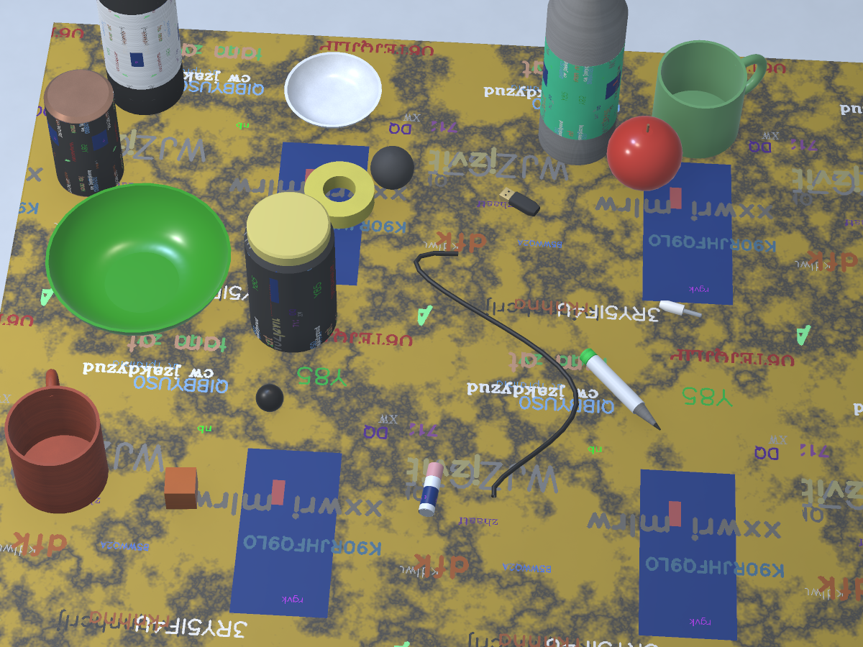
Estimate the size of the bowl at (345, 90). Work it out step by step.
Actual size ≈ 9.7 cm
Opposite edges: (284, 90), (381, 90)
Size in pixels = 381 - 284 = 97 px
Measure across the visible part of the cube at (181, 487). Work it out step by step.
Actual size ≈ 3.7 cm
Opposite edges: (181, 467), (181, 508)
Size in pixels = 508 - 467 = 41 px
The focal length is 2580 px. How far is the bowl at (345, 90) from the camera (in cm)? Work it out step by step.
Depth = focal length · actual size / size in pixels = 2580 · 9.7 / 97 = 258.0 cm
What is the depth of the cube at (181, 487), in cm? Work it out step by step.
Depth = focal length · actual size / size in pixels = 2580 · 3.7 / 41 = 232.8 cm
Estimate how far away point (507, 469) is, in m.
2.347
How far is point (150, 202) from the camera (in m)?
2.479
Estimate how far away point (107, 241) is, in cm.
247.6
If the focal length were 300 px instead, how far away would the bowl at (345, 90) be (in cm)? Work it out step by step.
Depth = focal length · actual size / size in pixels = 300 · 9.7 / 97 = 30.0 cm
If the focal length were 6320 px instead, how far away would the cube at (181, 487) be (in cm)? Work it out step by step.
Depth = focal length · actual size / size in pixels = 6320 · 3.7 / 41 = 570.3 cm
